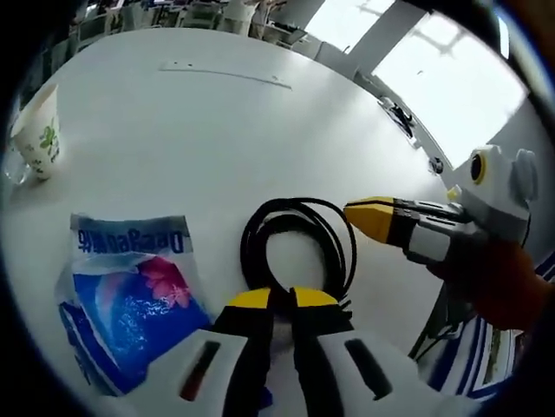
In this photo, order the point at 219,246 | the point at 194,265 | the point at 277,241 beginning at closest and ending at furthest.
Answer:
1. the point at 194,265
2. the point at 219,246
3. the point at 277,241

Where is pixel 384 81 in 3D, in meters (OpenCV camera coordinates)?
(1.416, -1.752, 1.805)

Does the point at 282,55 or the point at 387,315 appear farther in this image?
the point at 282,55

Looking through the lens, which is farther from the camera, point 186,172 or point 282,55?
point 282,55

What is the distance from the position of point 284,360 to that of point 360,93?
112.4 cm

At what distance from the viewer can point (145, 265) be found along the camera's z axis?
0.081 meters

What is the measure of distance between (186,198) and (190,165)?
1.41 inches

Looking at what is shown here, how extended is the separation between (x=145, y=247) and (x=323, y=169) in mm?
222

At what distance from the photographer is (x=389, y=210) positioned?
12.3 centimetres

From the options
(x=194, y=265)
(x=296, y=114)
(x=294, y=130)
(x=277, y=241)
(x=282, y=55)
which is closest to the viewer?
(x=194, y=265)

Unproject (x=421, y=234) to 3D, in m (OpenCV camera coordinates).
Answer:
(0.095, 0.018, 0.098)

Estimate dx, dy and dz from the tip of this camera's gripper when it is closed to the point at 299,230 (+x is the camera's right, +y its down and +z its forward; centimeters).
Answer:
(1.9, -2.8, 5.2)

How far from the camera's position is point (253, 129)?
219 millimetres

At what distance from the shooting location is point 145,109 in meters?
0.154

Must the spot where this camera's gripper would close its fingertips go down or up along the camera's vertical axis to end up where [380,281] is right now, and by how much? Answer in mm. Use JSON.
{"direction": "down", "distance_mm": 44}

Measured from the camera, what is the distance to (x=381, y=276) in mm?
200

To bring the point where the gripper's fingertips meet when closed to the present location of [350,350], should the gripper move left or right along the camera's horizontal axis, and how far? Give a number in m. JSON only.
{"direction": "right", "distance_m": 0.027}

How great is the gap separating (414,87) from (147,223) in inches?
107.35

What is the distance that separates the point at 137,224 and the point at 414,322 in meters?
0.360

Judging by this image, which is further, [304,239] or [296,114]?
[296,114]

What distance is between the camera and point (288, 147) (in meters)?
0.232

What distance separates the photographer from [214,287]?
0.117 metres

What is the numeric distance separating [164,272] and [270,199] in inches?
4.59

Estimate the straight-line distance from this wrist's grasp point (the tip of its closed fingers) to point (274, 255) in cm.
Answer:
2.9

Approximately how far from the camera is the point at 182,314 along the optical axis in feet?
0.279

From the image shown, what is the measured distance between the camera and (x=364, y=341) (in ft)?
0.164

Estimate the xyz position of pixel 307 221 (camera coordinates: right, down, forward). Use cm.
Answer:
(2.4, 1.4, 17.6)
